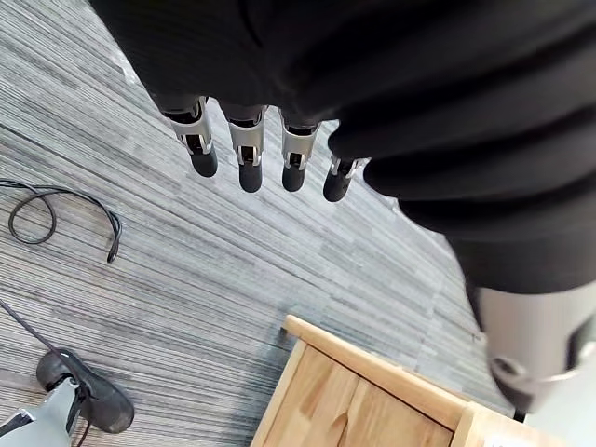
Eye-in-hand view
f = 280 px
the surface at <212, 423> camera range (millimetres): 619
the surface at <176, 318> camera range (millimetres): 582
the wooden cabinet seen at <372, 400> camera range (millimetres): 504
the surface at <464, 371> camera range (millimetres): 1152
